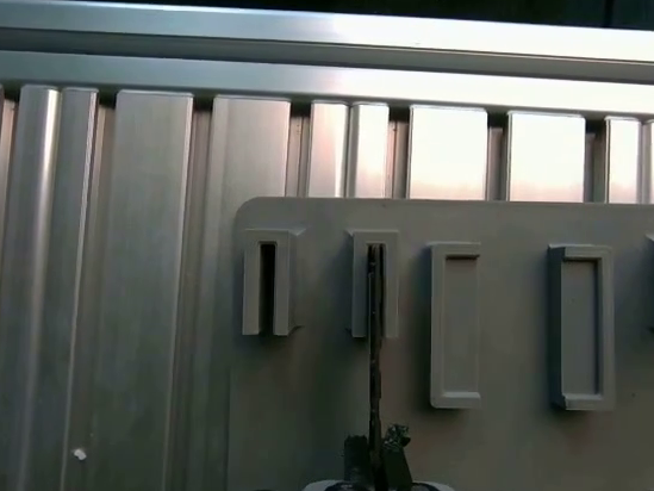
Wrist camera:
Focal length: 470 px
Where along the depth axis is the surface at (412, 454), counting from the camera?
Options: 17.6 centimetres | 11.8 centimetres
17.6 centimetres
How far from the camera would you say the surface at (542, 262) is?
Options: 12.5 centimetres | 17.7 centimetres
17.7 centimetres
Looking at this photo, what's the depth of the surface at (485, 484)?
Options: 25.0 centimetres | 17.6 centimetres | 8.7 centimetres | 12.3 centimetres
17.6 centimetres
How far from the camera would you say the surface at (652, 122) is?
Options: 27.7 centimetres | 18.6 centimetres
18.6 centimetres
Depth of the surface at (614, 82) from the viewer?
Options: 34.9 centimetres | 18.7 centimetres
18.7 centimetres
